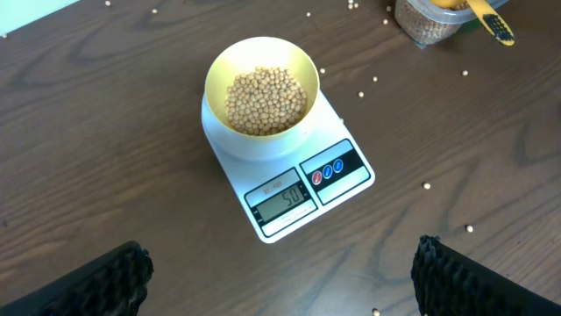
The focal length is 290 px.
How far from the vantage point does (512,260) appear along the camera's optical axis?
31.2cm

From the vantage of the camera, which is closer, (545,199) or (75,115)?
(545,199)

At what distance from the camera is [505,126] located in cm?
36.2

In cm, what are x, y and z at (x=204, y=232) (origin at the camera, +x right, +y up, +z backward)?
(-9.1, -8.6, -33.3)

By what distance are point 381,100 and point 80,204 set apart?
1.330 feet

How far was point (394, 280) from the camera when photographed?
309 mm

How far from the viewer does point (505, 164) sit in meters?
0.346

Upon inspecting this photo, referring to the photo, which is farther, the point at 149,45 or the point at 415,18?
the point at 149,45

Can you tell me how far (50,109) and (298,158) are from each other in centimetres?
35.2

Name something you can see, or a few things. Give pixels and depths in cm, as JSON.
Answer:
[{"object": "bowl", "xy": [213, 75], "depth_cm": 30.6}, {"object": "scale", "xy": [301, 197], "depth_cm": 32.5}]

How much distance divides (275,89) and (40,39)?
0.389 meters

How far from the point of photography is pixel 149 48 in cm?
41.8

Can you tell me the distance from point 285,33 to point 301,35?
0.081ft

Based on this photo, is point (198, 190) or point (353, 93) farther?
point (353, 93)

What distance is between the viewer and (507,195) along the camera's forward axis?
334 mm

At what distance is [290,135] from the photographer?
0.306 metres

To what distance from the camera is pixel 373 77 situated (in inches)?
15.33

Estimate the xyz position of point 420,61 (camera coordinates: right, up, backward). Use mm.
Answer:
(193, 135, -396)
